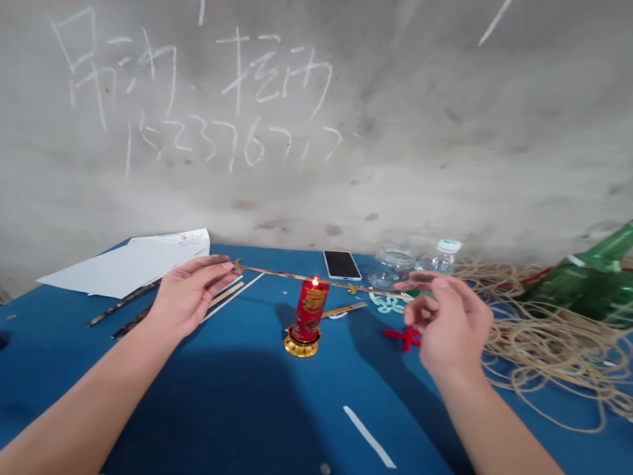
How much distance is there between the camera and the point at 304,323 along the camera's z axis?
0.321m

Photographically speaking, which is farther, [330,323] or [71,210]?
[71,210]

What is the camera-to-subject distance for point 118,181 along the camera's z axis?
612mm

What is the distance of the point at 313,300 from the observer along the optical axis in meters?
0.297

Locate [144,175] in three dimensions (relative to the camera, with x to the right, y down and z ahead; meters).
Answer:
(-0.469, -0.224, 0.610)

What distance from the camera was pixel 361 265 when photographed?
0.666 metres

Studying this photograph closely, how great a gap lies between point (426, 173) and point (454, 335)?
549 mm

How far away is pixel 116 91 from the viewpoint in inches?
19.86

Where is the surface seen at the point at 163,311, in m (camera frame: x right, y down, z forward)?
(-0.170, 0.110, 0.239)

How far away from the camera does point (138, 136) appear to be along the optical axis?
557mm

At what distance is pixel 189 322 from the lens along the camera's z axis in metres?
0.264

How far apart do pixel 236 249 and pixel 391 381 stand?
1.867ft

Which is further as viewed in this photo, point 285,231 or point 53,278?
point 285,231

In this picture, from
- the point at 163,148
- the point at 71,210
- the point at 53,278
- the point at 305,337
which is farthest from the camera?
the point at 71,210

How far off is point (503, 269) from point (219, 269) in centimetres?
63.4

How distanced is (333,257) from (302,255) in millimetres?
90

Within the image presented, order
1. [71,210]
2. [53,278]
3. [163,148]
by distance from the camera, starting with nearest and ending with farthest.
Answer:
[53,278]
[163,148]
[71,210]

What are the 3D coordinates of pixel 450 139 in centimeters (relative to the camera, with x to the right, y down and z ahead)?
(29.1, -28.5, 61.7)

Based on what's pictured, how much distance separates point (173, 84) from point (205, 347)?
699 mm

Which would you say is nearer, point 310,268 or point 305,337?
point 305,337

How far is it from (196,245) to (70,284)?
0.298 meters

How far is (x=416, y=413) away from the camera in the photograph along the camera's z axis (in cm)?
30.2

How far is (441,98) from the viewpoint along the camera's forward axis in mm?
570
